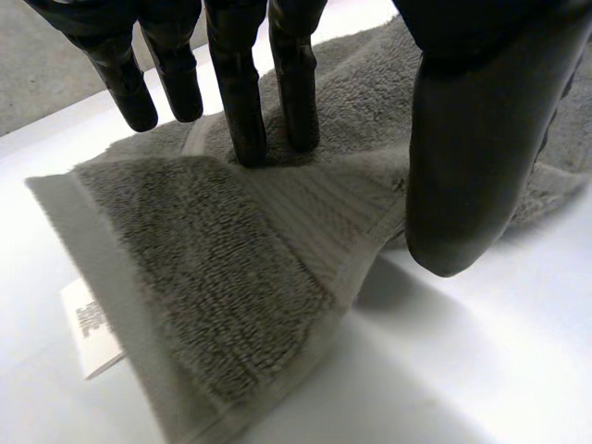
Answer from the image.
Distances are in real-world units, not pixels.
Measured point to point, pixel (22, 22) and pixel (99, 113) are 19.1 cm apart.
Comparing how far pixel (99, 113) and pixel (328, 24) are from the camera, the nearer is pixel (99, 113).
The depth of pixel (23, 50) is 52.5 cm.
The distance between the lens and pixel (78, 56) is 56.4 cm.
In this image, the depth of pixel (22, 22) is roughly 51.3 cm.
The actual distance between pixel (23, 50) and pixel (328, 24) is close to 45.2 cm.
